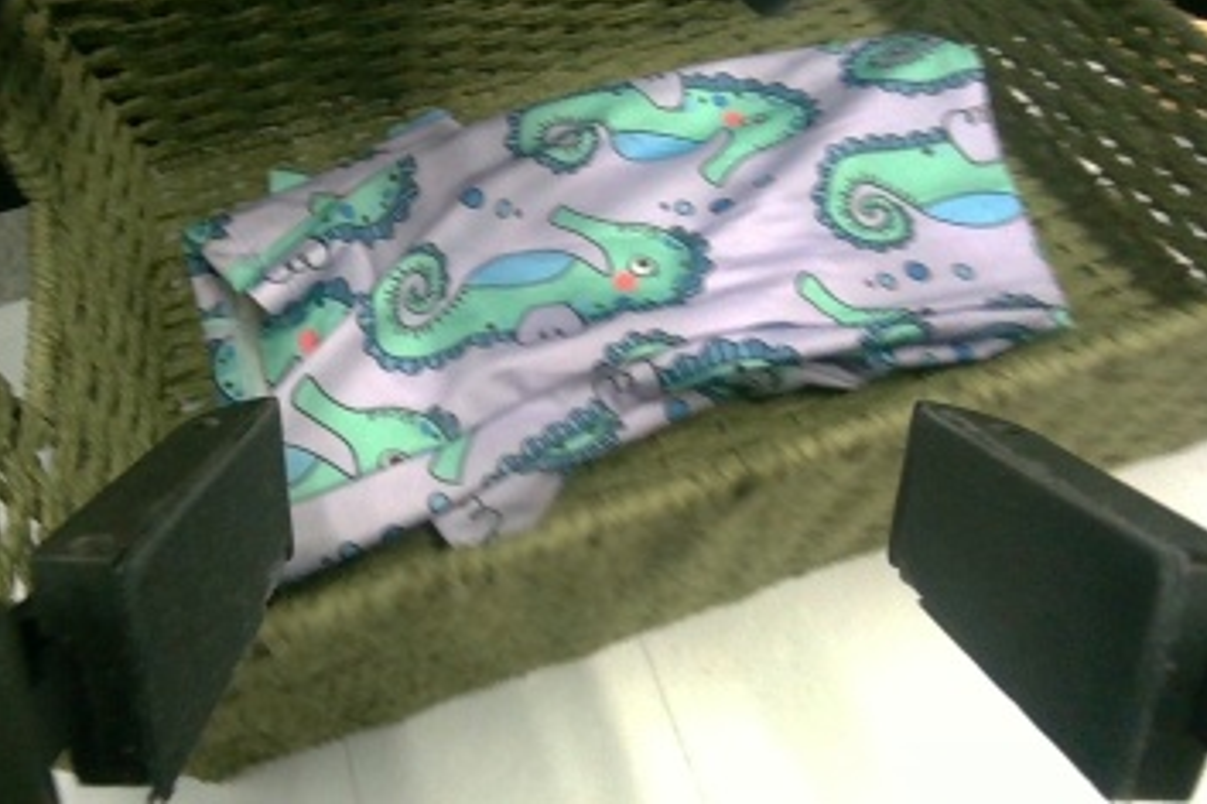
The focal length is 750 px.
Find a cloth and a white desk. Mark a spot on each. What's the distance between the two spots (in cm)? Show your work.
Cloth: at (603, 292), depth ≈ 25.2 cm
White desk: at (753, 716), depth ≈ 21.2 cm
Offset in the image plane ≈ 13.2 cm
Depth offset = 25.2 − 21.2 = 4.0 cm
Straight-line distance = √(offset in the image plane² + depth offset²) = √(13.2² + 4.0²) = 13.8 cm
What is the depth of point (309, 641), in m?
0.128
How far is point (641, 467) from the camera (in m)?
0.249
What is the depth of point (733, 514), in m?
0.139
